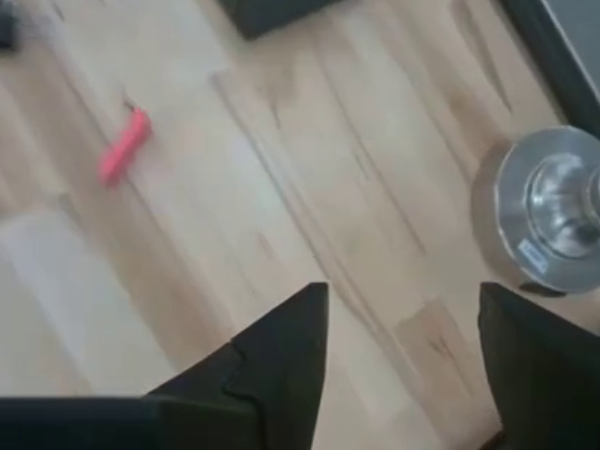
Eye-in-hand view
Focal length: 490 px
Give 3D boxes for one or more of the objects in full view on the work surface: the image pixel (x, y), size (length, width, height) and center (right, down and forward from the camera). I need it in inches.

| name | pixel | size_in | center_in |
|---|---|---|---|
| red marker | [120, 154] | [1.8, 0.5, 0.8] | [-4.2, -1.8, 12.2] |

